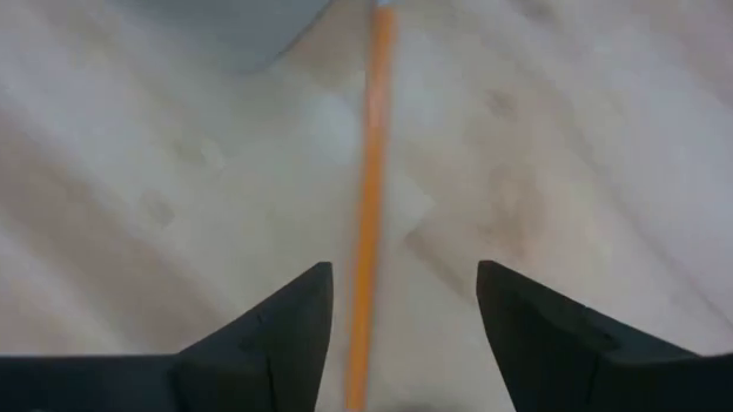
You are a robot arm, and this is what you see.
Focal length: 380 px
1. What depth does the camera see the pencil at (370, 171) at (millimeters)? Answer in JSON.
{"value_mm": 151}
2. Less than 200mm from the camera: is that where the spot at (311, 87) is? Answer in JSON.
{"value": true}
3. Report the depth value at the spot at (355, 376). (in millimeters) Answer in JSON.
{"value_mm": 156}
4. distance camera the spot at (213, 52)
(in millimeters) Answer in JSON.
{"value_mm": 149}
